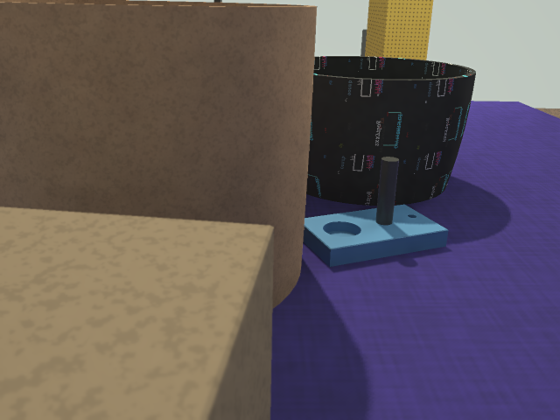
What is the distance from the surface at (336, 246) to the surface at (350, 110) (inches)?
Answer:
4.4
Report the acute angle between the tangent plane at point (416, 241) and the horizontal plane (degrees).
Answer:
90
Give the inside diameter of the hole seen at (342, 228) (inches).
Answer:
0.9
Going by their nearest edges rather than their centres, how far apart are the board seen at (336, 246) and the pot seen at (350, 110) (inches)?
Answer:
1.0
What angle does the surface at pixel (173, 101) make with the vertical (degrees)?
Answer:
1
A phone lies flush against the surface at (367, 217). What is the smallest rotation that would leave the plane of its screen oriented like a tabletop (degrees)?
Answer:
0
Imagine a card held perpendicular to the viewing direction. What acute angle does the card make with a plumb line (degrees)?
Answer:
21
